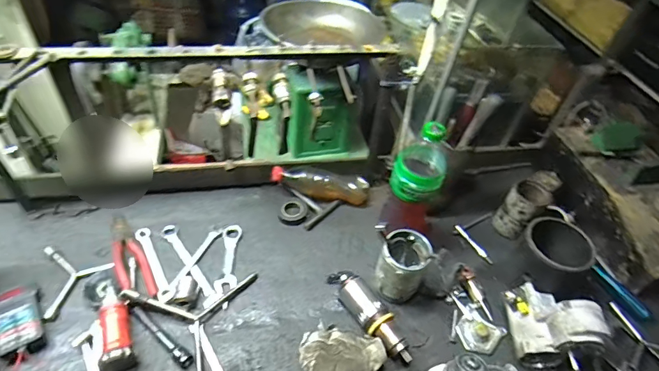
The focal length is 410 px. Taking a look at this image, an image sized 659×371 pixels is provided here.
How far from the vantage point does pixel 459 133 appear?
741 millimetres

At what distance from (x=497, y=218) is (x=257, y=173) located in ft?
1.603

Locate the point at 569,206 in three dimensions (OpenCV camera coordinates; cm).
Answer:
(49.3, 4.4, 84.5)

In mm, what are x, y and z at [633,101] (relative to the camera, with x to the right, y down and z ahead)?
(1303, -360, 1766)

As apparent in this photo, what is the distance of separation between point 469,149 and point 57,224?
0.758 m

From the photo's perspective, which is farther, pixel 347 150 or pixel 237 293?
pixel 347 150

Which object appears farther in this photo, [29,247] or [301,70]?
[301,70]

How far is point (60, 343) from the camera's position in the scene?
609mm

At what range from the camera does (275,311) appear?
674mm

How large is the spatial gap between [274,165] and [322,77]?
0.219 metres

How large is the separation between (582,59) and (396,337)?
199.5 cm

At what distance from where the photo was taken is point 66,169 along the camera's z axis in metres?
1.128

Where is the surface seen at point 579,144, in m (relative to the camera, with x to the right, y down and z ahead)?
(0.526, -0.085, 0.866)

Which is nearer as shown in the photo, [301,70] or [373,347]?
[373,347]

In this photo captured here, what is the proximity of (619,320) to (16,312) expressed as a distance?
37.97 inches

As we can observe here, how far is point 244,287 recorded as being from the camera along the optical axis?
2.289ft

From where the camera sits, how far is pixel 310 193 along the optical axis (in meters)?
0.818

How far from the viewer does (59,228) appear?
74.5 centimetres

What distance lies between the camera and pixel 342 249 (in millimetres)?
761

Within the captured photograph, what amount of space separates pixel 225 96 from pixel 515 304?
543 millimetres

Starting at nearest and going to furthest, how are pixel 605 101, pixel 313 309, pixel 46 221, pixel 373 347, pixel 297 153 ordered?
pixel 373 347 → pixel 313 309 → pixel 46 221 → pixel 297 153 → pixel 605 101

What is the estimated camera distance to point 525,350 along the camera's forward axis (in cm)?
61.3

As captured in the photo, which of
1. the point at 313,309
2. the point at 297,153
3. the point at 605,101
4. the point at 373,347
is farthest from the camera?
the point at 605,101
